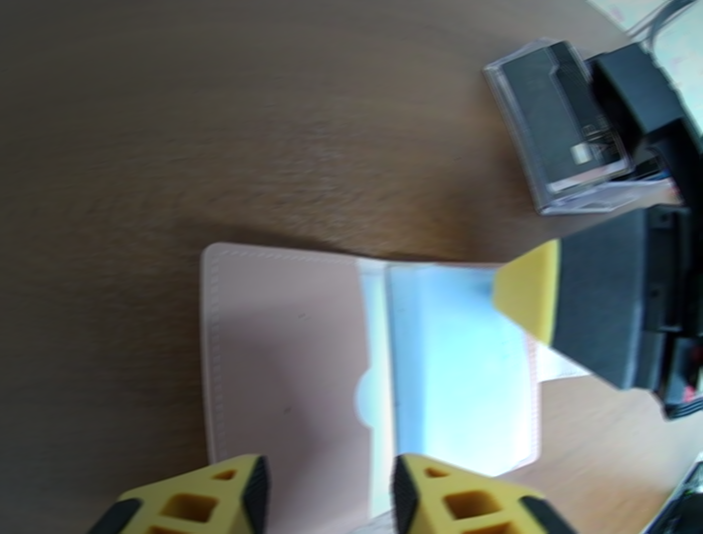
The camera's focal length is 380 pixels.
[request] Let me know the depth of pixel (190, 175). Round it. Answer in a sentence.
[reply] The depth is 14 cm.
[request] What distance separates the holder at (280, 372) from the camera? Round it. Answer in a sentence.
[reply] It's 13 cm away.
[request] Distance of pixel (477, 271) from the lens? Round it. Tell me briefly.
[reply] Around 16 cm.
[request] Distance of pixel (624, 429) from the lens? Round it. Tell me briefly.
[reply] Depth: 19 cm.
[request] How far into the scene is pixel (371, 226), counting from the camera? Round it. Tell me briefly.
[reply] Estimated at 16 cm.
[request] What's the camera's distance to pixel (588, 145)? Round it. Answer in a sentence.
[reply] It's roughly 17 cm from the lens.
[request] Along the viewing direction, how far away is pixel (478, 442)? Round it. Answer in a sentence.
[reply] Its depth is about 15 cm.
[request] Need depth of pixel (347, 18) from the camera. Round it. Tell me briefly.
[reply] About 18 cm from the camera.
